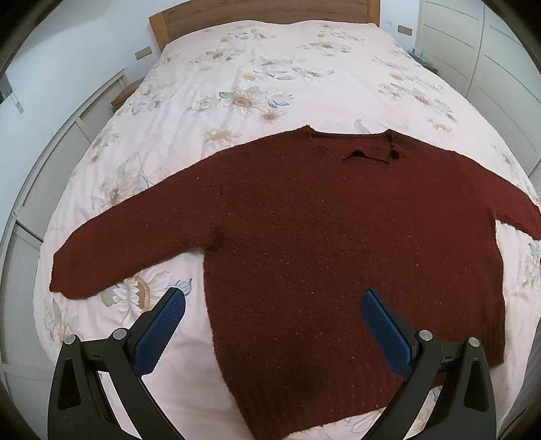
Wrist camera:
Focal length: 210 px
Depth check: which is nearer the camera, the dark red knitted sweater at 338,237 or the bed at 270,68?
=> The closer one is the dark red knitted sweater.
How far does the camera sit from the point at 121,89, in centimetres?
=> The point at 121,89 sits about 130.1 cm away.
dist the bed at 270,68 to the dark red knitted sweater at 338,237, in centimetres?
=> About 69.0 cm apart.
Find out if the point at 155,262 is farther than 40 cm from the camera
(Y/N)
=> N
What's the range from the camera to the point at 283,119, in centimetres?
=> I'd say 41.1 cm.
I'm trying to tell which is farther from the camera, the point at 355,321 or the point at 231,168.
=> The point at 231,168 sits farther back.
